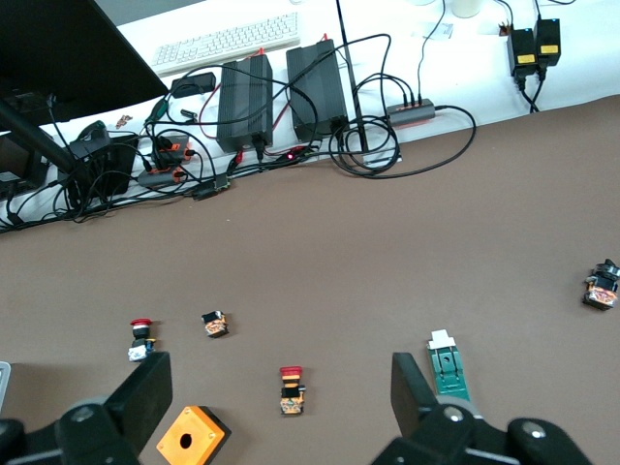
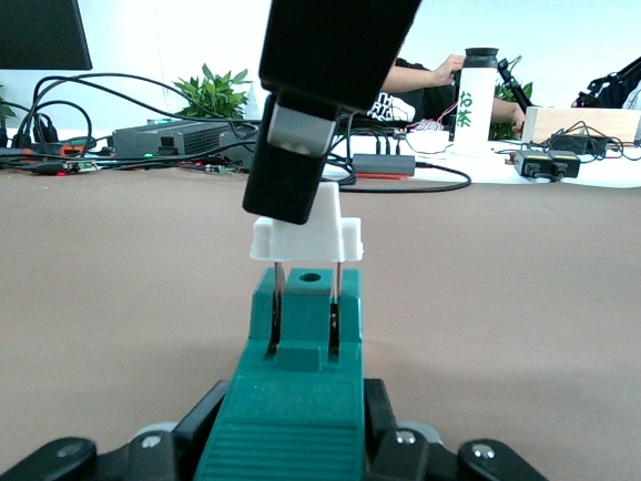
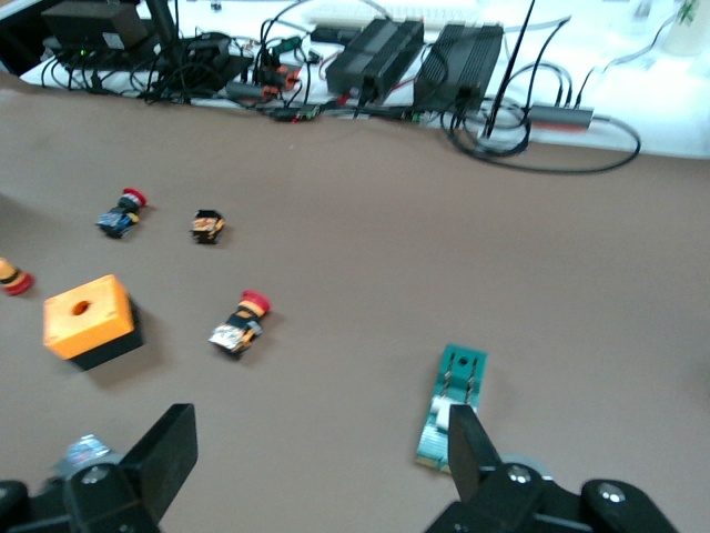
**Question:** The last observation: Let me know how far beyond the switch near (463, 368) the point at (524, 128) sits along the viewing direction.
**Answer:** How much farther the point at (524, 128) is than the switch near (463, 368) from the camera: 304 mm.

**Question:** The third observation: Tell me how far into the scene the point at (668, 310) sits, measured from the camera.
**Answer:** Looking through the camera, the point at (668, 310) is about 477 mm away.

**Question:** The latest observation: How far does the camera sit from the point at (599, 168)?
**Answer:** The z-distance from the camera to the point at (599, 168) is 634 mm.

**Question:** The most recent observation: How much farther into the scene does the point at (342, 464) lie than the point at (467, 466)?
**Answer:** Behind the point at (467, 466), at a greater camera distance, sits the point at (342, 464), by 286 mm.

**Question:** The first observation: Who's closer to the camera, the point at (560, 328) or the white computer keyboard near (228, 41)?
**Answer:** Comparing how far the point at (560, 328) and the white computer keyboard near (228, 41) are from the camera, the nearer is the point at (560, 328).

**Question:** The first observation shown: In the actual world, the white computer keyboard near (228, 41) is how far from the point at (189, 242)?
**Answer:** The straight-line distance between the white computer keyboard near (228, 41) and the point at (189, 242) is 599 mm.

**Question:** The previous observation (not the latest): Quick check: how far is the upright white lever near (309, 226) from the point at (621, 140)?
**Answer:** The distance separating the upright white lever near (309, 226) and the point at (621, 140) is roughly 1256 mm.

